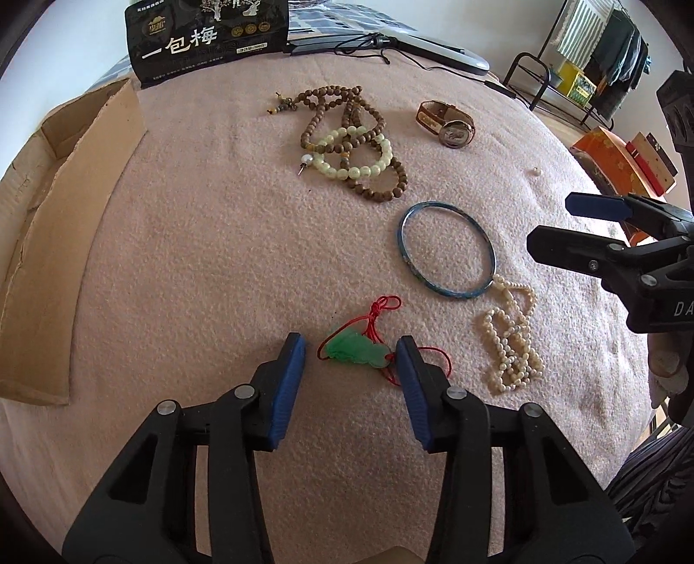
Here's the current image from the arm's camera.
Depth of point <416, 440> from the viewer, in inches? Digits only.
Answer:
4
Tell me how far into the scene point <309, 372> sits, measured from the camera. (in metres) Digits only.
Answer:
0.12
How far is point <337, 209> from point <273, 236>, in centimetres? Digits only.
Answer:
4
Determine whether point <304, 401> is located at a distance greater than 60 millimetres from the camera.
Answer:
yep
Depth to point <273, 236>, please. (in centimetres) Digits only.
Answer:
14
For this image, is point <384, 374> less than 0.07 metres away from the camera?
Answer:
nope
